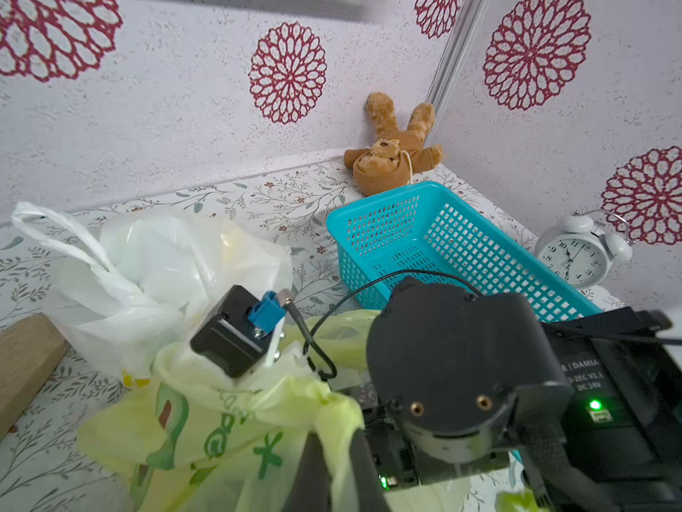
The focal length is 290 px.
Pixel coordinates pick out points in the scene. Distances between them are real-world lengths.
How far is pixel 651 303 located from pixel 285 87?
839 millimetres

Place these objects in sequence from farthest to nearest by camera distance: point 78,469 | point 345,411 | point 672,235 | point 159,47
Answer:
1. point 672,235
2. point 159,47
3. point 78,469
4. point 345,411

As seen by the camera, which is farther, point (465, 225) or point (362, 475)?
point (465, 225)

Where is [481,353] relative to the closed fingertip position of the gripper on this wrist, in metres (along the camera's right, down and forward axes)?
(0.049, -0.017, 0.004)

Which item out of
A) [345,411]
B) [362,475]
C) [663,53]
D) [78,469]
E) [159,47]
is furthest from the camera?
[663,53]

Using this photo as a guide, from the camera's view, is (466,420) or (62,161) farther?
(62,161)

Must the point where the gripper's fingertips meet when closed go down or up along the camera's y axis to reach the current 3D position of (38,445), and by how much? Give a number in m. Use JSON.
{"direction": "down", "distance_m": 0.117}

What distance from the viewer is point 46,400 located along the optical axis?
290 mm

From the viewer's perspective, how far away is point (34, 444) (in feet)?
0.879

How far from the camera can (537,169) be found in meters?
0.669

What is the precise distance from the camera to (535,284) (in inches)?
17.11

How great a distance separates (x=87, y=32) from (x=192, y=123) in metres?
0.160

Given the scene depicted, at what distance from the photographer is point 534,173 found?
0.675m

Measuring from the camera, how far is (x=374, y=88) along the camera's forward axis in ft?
2.252

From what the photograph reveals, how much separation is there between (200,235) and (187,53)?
303 millimetres

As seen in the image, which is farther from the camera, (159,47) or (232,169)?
(232,169)

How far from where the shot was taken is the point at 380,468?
14.8cm

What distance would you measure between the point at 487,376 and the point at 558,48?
0.746m

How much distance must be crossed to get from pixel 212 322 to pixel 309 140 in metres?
0.609

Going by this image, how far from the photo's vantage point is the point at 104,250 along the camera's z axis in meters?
0.253

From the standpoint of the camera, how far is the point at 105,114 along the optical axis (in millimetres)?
420

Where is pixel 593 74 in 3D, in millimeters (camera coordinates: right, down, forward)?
(482, -324, 541)

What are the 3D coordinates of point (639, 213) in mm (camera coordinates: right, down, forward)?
(579, -78, 551)

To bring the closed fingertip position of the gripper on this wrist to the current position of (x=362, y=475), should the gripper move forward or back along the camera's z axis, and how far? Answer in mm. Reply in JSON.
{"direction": "back", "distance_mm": 33}

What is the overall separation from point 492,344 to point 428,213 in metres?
0.472

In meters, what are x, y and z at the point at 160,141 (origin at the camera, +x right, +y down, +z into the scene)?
(-0.306, -0.183, 0.484)

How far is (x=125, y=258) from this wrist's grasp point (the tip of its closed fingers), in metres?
0.254
